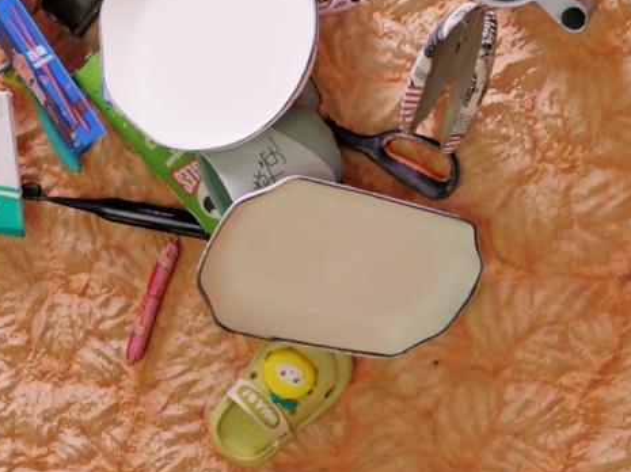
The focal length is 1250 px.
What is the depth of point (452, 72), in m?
0.976
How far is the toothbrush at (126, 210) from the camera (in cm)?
121.5
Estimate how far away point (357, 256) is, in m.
1.051
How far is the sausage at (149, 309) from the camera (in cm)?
123.1
